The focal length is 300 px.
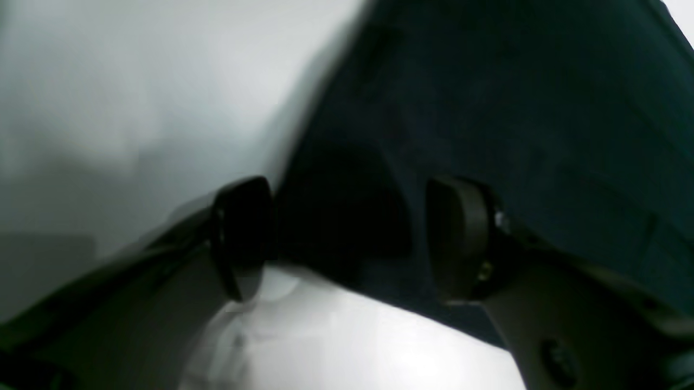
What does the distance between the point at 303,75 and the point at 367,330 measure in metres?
0.12

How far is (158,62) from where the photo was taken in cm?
11.1

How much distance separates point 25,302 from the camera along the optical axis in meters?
0.09

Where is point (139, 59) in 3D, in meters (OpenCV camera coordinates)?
(-0.080, -0.052, 0.109)

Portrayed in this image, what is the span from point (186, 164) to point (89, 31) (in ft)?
0.19

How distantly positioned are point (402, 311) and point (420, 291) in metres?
0.01

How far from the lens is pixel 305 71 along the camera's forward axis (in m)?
0.13

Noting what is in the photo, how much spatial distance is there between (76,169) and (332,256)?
0.10 meters

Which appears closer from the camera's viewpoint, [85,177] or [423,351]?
[85,177]

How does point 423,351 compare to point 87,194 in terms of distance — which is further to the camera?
point 423,351

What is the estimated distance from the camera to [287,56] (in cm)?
12.7

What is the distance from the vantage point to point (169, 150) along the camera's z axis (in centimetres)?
10.9

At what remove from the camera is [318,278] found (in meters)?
0.13

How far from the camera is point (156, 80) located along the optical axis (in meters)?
0.11

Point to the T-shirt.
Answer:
(515, 109)

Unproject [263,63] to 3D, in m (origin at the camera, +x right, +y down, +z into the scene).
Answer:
(-0.037, -0.057, 0.123)

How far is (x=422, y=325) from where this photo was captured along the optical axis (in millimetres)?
140
